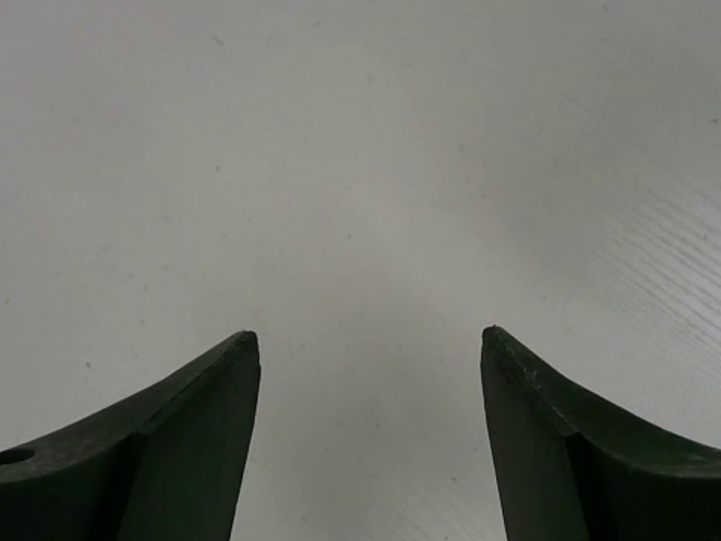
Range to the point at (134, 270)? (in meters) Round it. 0.37 m
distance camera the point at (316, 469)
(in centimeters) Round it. 31 cm
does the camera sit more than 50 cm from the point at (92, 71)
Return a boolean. false
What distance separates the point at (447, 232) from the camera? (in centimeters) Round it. 29 cm
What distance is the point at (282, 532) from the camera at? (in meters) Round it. 0.31 m
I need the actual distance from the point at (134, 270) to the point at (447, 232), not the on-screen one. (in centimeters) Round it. 20 cm
